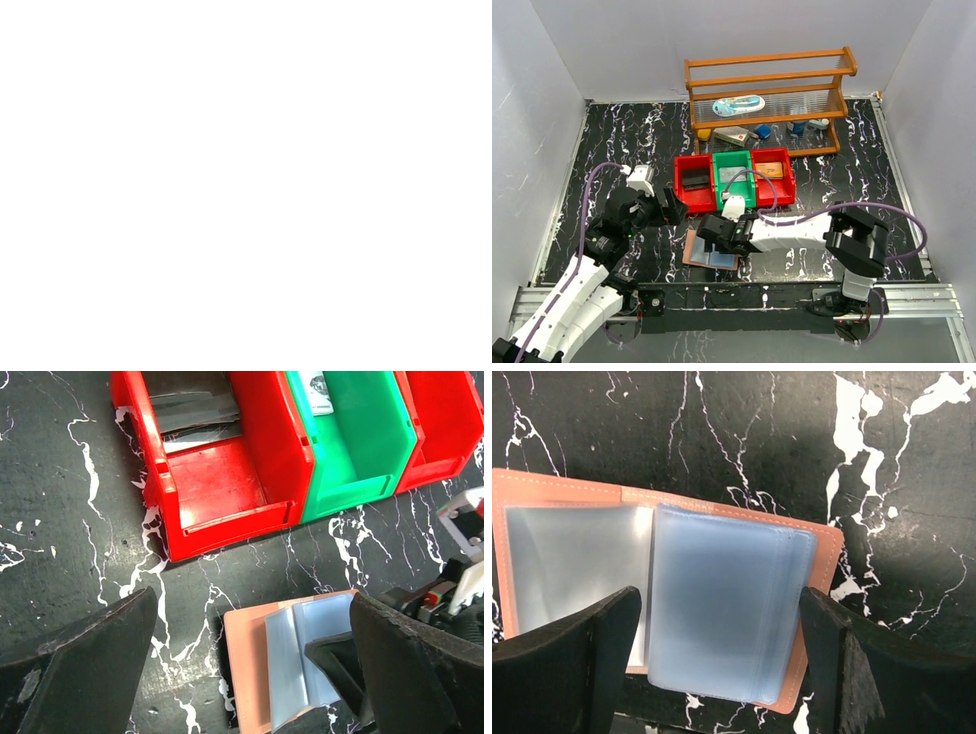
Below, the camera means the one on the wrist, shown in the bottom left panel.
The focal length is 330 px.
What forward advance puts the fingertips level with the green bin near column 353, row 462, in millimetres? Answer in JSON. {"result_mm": 231}
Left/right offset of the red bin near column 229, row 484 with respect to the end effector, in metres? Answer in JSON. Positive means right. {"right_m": -0.023}
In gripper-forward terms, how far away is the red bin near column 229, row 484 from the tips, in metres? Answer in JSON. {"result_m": 0.164}
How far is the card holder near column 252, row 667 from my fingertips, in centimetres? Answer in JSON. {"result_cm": 14.4}
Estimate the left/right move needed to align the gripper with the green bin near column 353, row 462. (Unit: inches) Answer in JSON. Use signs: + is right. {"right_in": 4.4}
